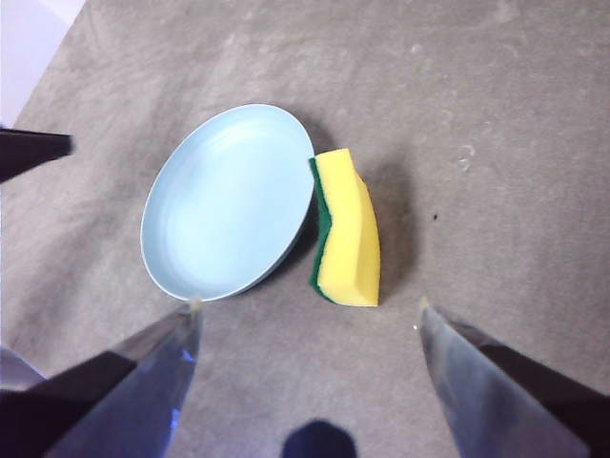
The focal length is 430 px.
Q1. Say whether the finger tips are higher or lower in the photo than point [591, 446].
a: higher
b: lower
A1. a

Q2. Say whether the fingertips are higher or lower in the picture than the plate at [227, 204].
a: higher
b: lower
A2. b

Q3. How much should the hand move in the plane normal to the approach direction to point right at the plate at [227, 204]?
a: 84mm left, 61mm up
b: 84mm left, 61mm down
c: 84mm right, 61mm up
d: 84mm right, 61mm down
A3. b

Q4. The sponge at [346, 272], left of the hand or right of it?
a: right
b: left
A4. a

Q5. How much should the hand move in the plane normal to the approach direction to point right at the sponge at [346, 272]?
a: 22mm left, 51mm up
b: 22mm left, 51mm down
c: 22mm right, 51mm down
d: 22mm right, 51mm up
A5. c

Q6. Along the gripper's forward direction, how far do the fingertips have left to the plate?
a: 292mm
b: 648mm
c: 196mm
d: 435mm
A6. a

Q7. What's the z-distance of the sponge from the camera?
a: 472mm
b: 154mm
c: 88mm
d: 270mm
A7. d

